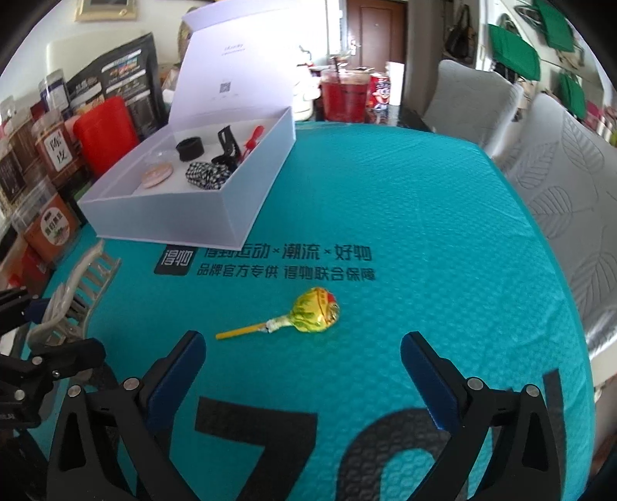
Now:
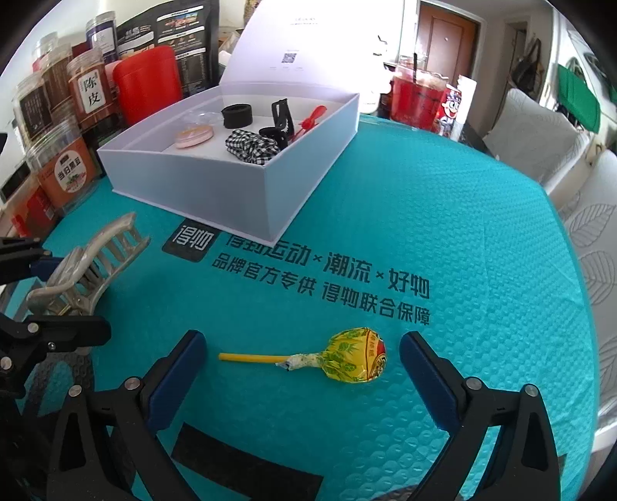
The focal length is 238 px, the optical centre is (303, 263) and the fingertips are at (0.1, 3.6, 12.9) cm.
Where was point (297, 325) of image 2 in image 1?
[269, 300]
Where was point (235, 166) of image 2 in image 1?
[197, 194]
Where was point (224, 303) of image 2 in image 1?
[212, 299]
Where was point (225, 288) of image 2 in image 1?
[210, 288]
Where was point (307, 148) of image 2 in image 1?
[254, 165]
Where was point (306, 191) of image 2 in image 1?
[259, 200]
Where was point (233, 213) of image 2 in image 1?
[204, 231]
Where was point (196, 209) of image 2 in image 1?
[173, 236]
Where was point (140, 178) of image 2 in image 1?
[120, 221]
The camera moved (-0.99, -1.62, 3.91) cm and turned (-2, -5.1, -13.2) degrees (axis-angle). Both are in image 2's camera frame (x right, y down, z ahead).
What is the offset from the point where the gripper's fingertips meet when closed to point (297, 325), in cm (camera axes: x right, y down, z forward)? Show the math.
Match in image 1: (269, 300)
Lens distortion: small
With the camera's turn undone = (269, 300) rotated by (2, 5.1, 13.2) degrees = (284, 285)
Shift in y = 285 - 325 = -40 px
Pixels from centre = 285 - 263 = 22 px
Depth = (focal length · move down - pixels from centre · move ahead) / shift = (238 · (-1.62) - 22 · 3.91) / (-40) = (-385.56 - 86.02) / (-40) = -471.58 / (-40) = 11.8 cm
Right of the camera = (x - centre x) · depth / focal length = (297 - 303) · 11.8 / 238 = -0.3 cm
Down from the camera = (y - centre y) · depth / focal length = (325 - 263) · 11.8 / 238 = 3.1 cm
From the fingertips = (right, down, depth) - fingertips = (-0.3, 3.1, 11.8) - (0.1, 3.6, 12.9) = (-0.4, -0.5, -1.1) cm
Is that point where the fingertips would close? yes
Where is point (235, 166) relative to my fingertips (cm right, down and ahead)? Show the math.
Match in image 1: (197, 194)
Lens distortion: too large to triangulate
Depth ≈ 11.2 cm
Right of the camera ≈ -3.5 cm
Down from the camera ≈ -5.0 cm
From the fingertips = (right, down, depth) - fingertips = (-3.5, -5.0, 11.2) - (0.1, 3.6, 12.9) = (-3.6, -8.6, -1.7) cm
Is that point where the fingertips would close? no
